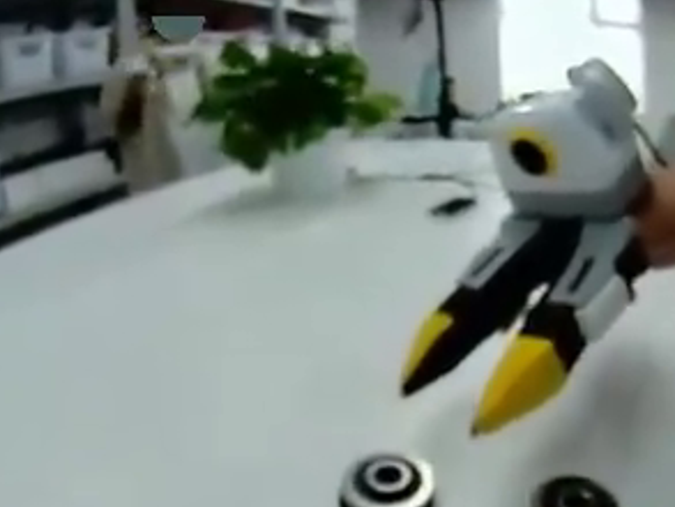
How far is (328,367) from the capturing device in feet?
1.07

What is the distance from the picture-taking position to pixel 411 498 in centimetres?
18.5

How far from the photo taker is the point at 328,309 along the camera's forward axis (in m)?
0.42

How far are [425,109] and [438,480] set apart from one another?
213.1 centimetres

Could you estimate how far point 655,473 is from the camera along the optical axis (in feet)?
0.65

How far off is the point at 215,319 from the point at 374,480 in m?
0.26

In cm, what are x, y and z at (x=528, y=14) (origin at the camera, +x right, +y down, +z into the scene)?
(185.6, -249.7, 428.3)

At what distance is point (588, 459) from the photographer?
0.708 ft

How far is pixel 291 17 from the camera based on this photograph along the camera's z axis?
3677 mm

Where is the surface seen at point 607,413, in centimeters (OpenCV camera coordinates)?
(16.2, 8.9, 25.0)

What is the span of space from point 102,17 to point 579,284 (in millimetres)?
2926

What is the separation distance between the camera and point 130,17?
219.3cm

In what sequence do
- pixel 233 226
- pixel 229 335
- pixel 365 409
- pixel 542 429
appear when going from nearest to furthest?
pixel 542 429
pixel 365 409
pixel 229 335
pixel 233 226

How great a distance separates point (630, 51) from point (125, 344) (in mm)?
5114

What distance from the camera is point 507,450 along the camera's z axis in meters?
0.23

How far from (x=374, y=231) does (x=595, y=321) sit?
1.487 ft

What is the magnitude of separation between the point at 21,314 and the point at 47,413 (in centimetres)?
26.0

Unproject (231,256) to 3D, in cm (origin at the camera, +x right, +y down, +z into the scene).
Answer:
(-12.9, 0.2, 59.3)

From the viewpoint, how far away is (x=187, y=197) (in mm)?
1076

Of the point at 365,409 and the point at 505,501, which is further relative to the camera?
the point at 365,409

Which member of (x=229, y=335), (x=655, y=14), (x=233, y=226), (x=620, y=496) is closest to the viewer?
(x=620, y=496)

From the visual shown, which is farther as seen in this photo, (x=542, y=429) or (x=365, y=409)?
(x=365, y=409)

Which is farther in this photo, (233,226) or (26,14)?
(26,14)
